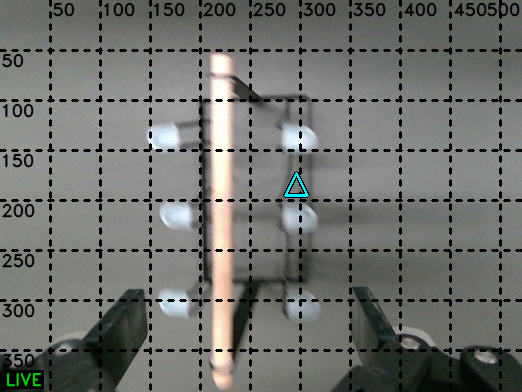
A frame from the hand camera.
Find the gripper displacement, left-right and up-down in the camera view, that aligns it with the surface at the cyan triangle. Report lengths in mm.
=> Right 40 millimeters, up 31 millimeters
